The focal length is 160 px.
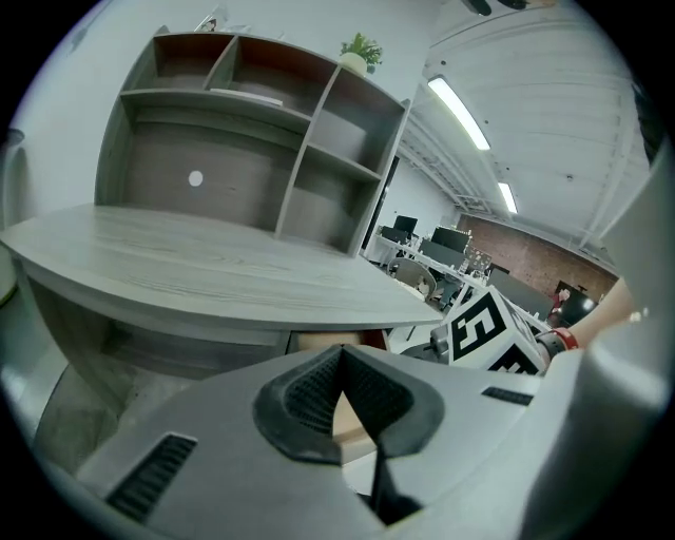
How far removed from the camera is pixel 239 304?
144mm

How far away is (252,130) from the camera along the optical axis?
34.7cm

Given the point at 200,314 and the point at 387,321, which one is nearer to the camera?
the point at 200,314

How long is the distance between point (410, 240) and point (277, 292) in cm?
296.4

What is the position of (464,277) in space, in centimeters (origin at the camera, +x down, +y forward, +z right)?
(10.8, 168.6, 160.6)

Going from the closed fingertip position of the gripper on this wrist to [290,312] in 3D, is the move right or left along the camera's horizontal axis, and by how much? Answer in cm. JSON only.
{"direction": "left", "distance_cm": 5.7}

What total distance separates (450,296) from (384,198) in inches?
94.15

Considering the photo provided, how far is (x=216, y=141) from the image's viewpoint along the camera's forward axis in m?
0.327

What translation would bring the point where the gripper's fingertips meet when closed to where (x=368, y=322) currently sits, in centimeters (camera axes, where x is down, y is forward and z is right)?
(1.3, 8.3, 3.2)

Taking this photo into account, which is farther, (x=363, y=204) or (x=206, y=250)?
(x=363, y=204)

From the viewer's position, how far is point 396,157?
293.5 centimetres

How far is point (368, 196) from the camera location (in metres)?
0.484

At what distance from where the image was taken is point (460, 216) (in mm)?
4131

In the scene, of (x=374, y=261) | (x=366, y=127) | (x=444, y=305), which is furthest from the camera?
(x=374, y=261)

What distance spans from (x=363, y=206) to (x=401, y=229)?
2822 millimetres

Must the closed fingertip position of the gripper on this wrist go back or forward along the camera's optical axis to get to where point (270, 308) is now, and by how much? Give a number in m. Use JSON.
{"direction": "forward", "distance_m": 0.046}

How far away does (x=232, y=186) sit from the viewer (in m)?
0.403

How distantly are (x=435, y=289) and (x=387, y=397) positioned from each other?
1.649m

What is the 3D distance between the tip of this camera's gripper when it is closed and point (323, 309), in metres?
0.082

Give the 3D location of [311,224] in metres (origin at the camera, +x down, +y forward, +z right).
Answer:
(-0.158, 0.539, -0.086)

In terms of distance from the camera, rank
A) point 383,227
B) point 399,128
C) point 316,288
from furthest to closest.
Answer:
point 383,227, point 399,128, point 316,288

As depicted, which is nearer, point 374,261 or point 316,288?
point 316,288

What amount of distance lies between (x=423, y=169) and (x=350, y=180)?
3.649 metres

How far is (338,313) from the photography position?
189 millimetres

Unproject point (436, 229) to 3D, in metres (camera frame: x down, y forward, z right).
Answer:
(-0.649, 2.300, 1.613)

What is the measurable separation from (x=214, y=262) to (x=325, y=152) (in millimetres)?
360

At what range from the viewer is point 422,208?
3619mm
